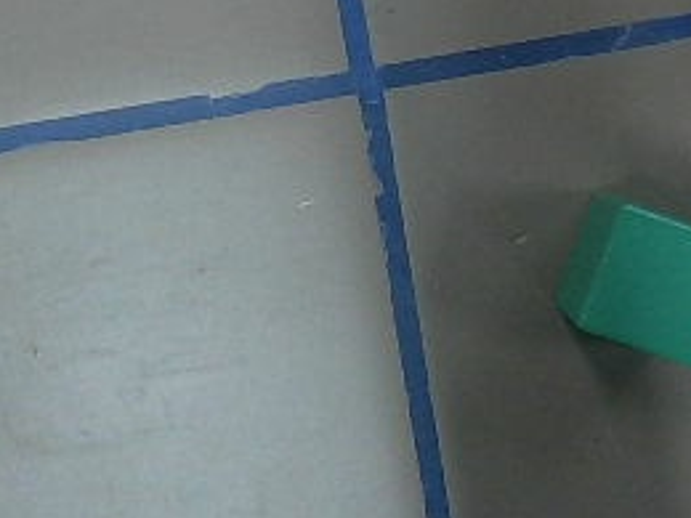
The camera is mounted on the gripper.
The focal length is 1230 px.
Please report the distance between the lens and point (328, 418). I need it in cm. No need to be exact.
approximately 51 cm

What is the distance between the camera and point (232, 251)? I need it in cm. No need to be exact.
approximately 50 cm

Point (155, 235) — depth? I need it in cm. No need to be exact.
approximately 49 cm

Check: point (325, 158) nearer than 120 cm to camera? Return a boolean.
true

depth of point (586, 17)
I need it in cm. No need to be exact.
approximately 48 cm

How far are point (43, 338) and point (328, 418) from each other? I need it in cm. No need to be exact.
approximately 12 cm

